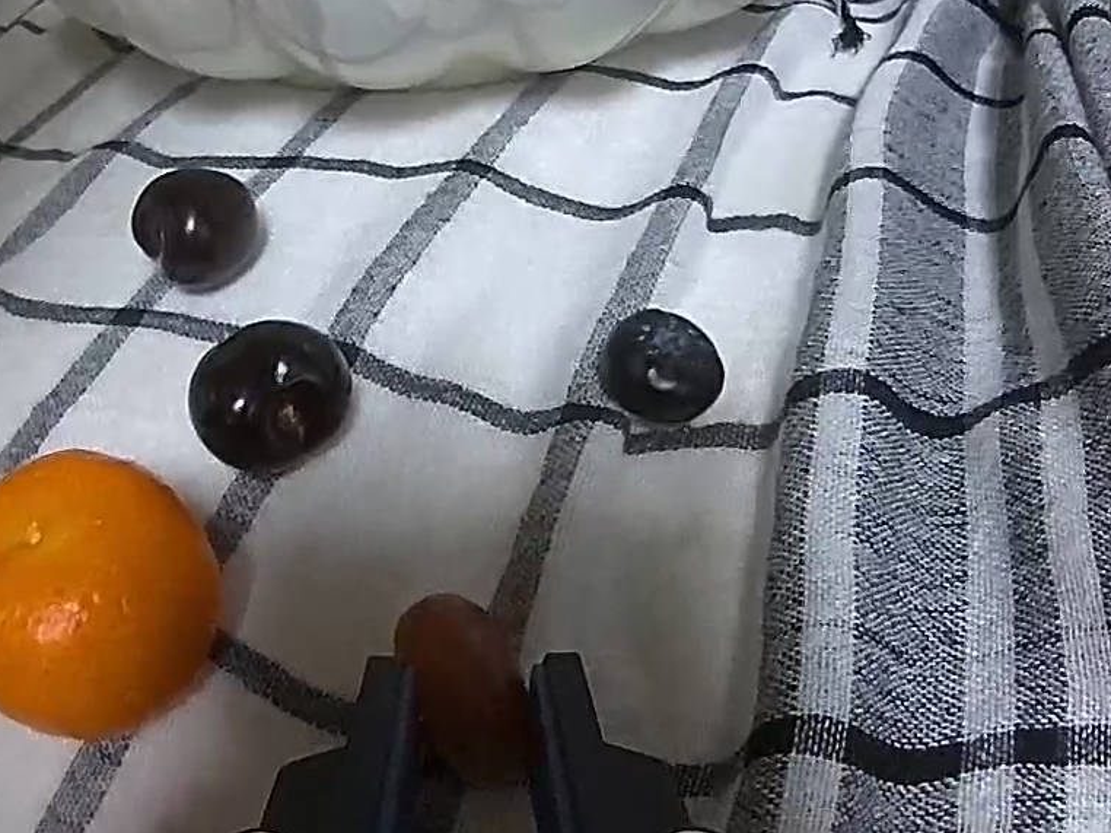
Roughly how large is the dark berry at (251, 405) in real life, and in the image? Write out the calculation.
Real size ≈ 2.8 cm
Edge pixels: (201, 440), (337, 349)
Size in the image = sqrt((337 - 201)^2 + (440 - 349)^2) = 164 px
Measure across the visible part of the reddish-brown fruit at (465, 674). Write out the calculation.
Real size ≈ 2.8 cm
Edge pixels: (437, 594), (504, 784)
Size in the image = sqrt((504 - 437)^2 + (784 - 594)^2) = 201 px
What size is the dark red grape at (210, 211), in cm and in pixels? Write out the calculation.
Real size ≈ 2.5 cm
Edge pixels: (157, 264), (240, 182)
Size in the image = sqrt((240 - 157)^2 + (264 - 182)^2) = 117 px
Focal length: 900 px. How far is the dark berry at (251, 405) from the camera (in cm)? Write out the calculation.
Depth = focal length * real size / size in the image = 900 * 2.8 / 164 = 15.4 cm
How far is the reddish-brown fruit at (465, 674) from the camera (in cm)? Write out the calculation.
Depth = focal length * real size / size in the image = 900 * 2.8 / 201 = 12.5 cm
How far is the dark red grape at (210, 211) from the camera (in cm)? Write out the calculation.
Depth = focal length * real size / size in the image = 900 * 2.5 / 117 = 19.2 cm
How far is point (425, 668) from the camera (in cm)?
11.9
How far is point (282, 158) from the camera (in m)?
0.223
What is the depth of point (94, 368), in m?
0.182
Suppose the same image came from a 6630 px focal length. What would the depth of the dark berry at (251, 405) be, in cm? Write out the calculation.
Depth = focal length * real size / size in the image = 6630 * 2.8 / 164 = 113.2 cm
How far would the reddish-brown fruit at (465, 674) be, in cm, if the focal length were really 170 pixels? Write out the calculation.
Depth = focal length * real size / size in the image = 170 * 2.8 / 201 = 2.4 cm
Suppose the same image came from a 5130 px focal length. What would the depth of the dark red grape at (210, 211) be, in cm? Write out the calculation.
Depth = focal length * real size / size in the image = 5130 * 2.5 / 117 = 109.6 cm
